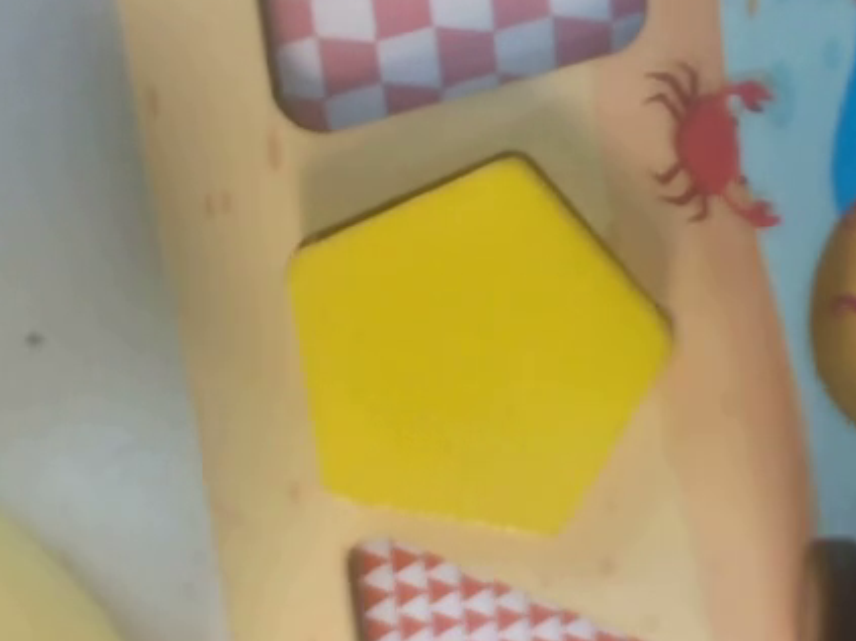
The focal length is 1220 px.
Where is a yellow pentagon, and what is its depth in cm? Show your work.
Pixel: (482, 348)
Endpoints: (403, 203), (553, 531)
Size in the image = sqrt((553 - 403)^2 + (531 - 203)^2) = 361 px
Actual size: about 3.4 cm
Depth = focal length * actual size / size in the image = 1220 * 3.4 / 361 = 11.5 cm
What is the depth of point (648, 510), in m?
0.12
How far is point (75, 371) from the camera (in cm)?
12.4
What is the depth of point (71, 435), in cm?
12.6
